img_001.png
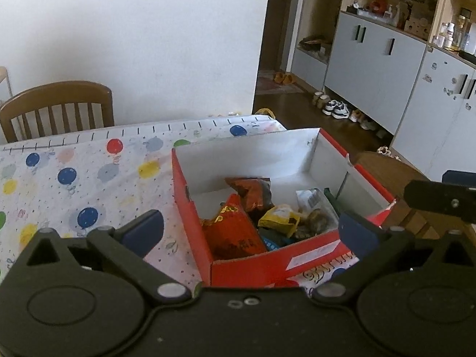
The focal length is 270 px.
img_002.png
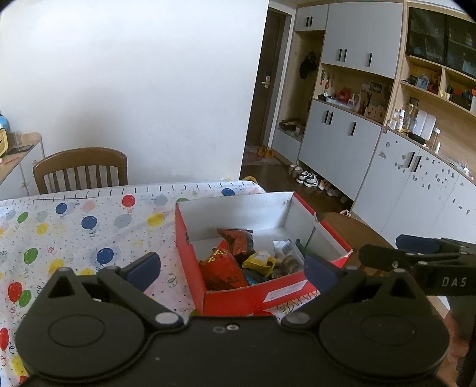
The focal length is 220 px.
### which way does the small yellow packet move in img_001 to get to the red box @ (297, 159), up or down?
Up

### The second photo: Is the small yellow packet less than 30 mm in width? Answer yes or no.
No

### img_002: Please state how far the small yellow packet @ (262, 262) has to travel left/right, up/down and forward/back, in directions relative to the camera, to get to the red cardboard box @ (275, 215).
Right by 51 mm, up by 72 mm and forward by 155 mm

